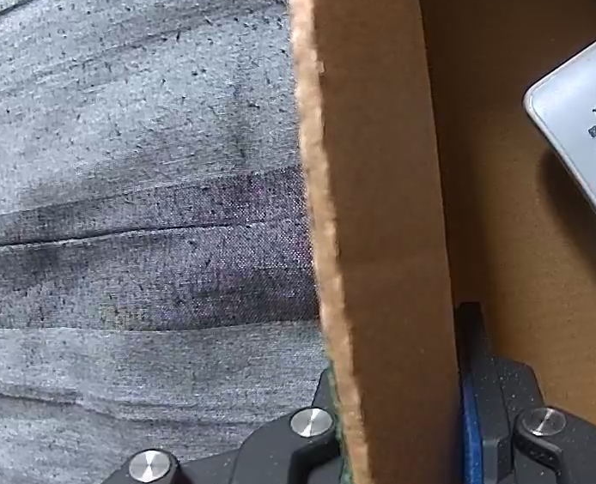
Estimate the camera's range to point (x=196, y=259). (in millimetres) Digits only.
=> 187
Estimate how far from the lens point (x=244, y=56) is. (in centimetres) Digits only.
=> 18.2
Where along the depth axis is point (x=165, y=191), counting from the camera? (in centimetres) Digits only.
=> 19.3
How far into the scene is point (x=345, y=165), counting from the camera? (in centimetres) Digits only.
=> 6.1
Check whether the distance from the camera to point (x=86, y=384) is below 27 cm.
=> Yep.
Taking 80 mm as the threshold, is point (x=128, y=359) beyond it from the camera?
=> Yep.
